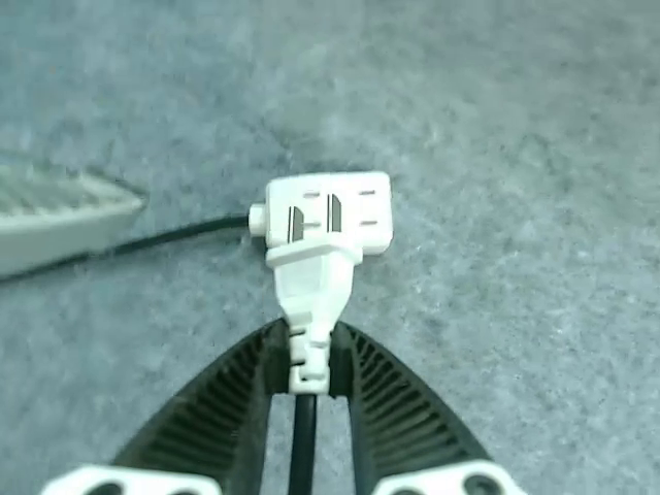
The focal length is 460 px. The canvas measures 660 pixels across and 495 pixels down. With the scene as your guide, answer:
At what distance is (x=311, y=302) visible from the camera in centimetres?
12.4

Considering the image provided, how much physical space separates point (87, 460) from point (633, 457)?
0.688ft

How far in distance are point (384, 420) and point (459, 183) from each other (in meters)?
0.135

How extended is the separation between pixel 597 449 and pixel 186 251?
18.2cm

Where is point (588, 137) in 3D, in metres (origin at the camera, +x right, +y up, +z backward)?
(0.112, 0.050, -0.212)

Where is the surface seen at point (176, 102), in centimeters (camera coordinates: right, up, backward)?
(-7.1, 6.3, -20.1)

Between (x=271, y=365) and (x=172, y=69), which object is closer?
(x=271, y=365)

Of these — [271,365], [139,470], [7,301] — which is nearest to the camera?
[139,470]

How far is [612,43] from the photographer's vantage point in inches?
8.84

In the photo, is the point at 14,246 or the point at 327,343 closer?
the point at 14,246

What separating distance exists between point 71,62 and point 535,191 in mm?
209

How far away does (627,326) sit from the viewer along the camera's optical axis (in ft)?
0.640

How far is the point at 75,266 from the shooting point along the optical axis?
0.606 ft

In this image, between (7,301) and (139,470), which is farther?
(7,301)

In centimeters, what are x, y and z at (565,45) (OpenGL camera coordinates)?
(10.7, 9.6, -22.2)

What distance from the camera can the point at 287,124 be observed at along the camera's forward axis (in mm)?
202

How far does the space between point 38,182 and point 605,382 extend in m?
0.204

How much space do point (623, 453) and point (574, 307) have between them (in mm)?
59

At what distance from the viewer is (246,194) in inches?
7.68

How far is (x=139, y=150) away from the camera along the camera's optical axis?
0.196 metres

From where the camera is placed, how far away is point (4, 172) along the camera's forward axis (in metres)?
0.082

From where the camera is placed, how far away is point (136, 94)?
0.657 feet

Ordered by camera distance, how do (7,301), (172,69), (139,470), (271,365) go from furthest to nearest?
1. (172,69)
2. (7,301)
3. (271,365)
4. (139,470)
